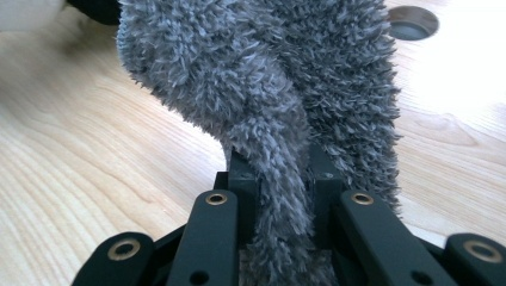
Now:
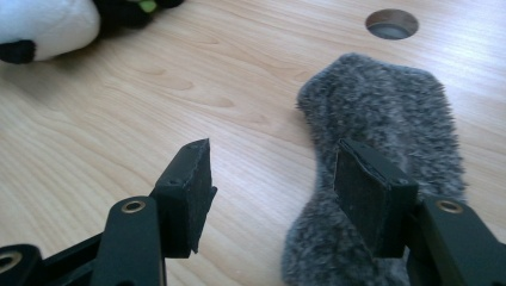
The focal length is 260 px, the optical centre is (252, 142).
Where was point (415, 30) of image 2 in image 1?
[435, 29]
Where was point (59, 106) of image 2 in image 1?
[49, 108]
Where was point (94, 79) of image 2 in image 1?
[87, 78]
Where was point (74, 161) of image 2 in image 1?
[62, 168]
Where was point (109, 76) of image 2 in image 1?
[102, 76]
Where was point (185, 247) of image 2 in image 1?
on the gripper
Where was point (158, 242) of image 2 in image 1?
on the gripper
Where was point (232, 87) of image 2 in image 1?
hidden
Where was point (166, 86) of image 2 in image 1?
hidden
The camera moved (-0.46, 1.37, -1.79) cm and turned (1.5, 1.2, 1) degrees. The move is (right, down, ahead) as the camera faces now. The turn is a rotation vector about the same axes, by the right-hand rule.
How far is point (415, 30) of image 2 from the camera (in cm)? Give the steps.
In image 1: (435, 29)
Lens distortion: small
Without the rotation = (435, 29) rotated by (-1.5, -1.2, -1) degrees = (423, 35)
Disparity in x = 423 - 415 = 8 px, too small to triangulate
Depth by eye: about 25.3 cm
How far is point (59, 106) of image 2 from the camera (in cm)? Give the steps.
In image 1: (49, 108)
Lens distortion: small
Without the rotation = (49, 108) rotated by (-1.5, -1.2, -1) degrees = (40, 118)
Disparity in x = 40 - 59 = -19 px
Pixels from centre = 40 - 252 = -212 px
Depth = (focal length * move right - pixels from centre * move ahead) / disparity = (260 * (-0.46) - (-212) * (-1.79)) / (-19) = (-119.6 - 379.48) / (-19) = -499.08 / (-19) = 26.3 cm
